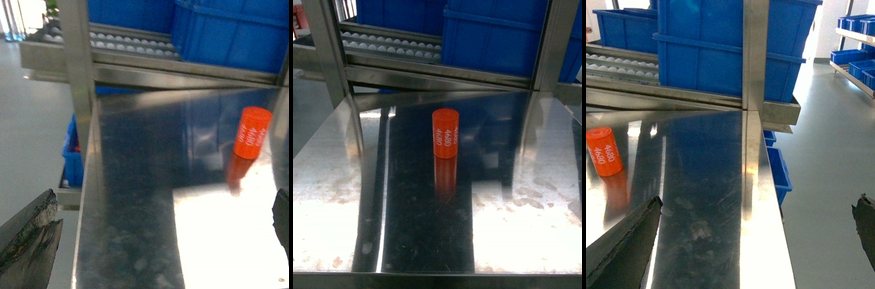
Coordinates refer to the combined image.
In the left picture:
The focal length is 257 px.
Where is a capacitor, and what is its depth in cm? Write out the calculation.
Position in the image: (251, 132)
Endpoints: (243, 158), (259, 107)
Size in the image = √((259 − 243)² + (158 − 107)²) = 53 px
Real size ≈ 9.4 cm
Depth = focal length × real size ÷ size in the image = 257 × 9.4 ÷ 53 = 45.6 cm
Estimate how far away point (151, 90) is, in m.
0.757
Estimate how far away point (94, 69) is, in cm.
69.1
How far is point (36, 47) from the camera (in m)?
0.671
